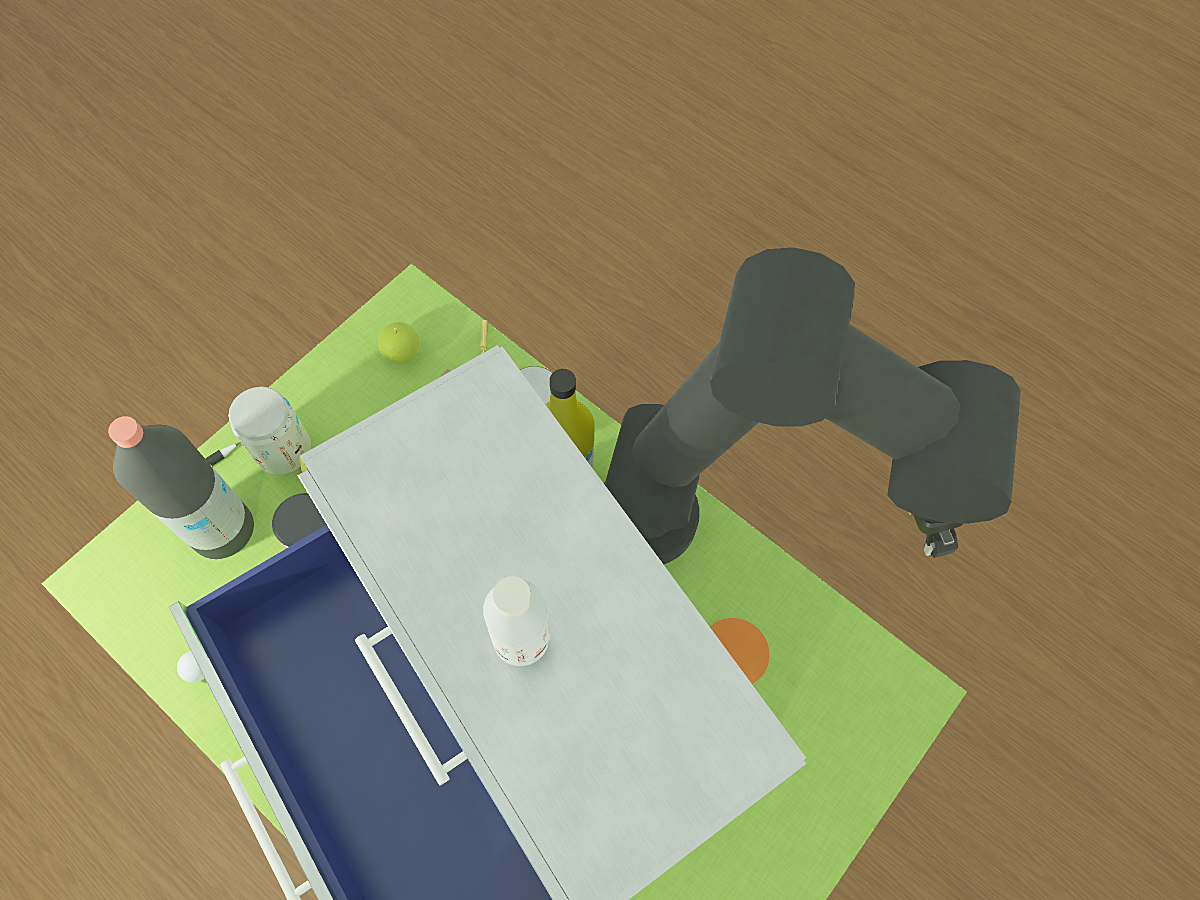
How much distance separates the camera from the bottle at pixel (180,487) in mm? Use a full sentence.
Along the camera's viewing axis, the bottle at pixel (180,487) is 1089 millimetres out.

i need the depth for the jar at pixel (269,430)
(in mm) Use a full sentence.
The camera is separated from the jar at pixel (269,430) by 1228 millimetres.

Quick sanity check: the spot at pixel (753,607) more than 500 millimetres out from the camera? Return a boolean.
true

